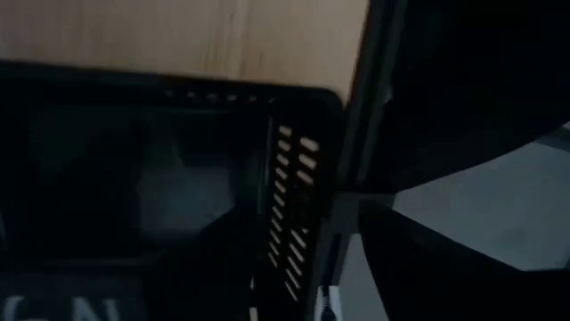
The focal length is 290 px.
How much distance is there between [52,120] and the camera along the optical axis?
138 mm

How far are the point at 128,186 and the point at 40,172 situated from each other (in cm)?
4.1

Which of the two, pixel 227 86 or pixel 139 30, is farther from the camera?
pixel 139 30

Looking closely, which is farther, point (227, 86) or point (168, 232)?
point (168, 232)

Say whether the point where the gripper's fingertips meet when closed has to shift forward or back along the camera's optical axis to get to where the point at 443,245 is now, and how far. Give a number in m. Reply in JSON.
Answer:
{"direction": "back", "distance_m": 0.041}

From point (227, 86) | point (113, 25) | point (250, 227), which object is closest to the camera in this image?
point (250, 227)

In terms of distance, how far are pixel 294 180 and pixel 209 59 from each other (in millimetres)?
78

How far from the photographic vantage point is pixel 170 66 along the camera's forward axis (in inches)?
5.83

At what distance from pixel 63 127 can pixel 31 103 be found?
0.016m

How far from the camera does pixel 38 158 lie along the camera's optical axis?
141mm

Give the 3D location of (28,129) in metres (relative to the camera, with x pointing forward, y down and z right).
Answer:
(0.136, -0.016, -0.123)

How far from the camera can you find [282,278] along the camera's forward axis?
167mm

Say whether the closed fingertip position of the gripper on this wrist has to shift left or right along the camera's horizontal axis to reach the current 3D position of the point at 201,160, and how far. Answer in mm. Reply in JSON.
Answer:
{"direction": "left", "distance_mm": 58}

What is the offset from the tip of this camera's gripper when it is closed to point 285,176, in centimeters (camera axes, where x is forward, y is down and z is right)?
(5.1, -1.1, -1.1)

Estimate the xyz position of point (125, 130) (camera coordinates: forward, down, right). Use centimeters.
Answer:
(14.8, -1.7, -8.3)

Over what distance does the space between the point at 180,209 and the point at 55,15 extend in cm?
11.0

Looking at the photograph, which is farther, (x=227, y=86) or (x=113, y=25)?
(x=113, y=25)

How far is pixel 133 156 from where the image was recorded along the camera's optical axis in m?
0.152

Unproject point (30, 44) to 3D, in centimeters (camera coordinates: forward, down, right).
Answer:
(13.1, -5.4, -11.7)

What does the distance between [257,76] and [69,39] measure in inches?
3.55

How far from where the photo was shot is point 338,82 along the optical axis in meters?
0.174

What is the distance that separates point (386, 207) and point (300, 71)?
10.1cm

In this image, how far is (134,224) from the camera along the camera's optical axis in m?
0.162

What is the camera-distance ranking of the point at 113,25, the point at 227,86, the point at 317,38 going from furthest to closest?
the point at 317,38, the point at 113,25, the point at 227,86

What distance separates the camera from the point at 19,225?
0.483 ft

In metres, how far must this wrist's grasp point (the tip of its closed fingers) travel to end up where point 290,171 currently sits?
0.049

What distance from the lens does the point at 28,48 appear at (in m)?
0.131
